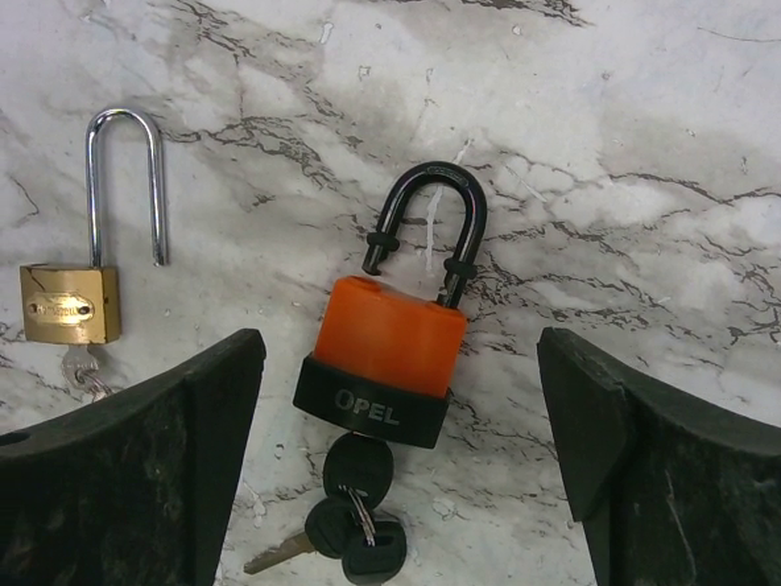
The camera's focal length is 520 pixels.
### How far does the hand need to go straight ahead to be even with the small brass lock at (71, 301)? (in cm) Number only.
2.3

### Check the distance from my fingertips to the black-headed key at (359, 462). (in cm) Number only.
4.5

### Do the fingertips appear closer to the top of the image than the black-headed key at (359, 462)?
yes

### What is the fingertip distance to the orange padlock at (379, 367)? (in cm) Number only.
1.1

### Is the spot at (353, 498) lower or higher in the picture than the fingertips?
lower

